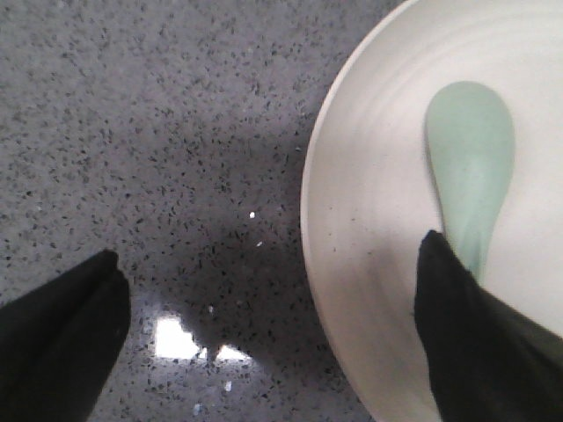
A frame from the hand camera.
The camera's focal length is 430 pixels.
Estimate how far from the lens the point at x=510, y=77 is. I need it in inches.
8.0 inches
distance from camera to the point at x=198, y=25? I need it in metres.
0.214 metres
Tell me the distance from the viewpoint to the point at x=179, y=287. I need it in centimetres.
19.2 centimetres
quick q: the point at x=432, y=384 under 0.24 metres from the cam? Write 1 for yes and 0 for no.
1
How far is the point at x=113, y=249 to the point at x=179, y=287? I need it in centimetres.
3.5 centimetres
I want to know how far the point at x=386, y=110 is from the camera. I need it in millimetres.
197 millimetres
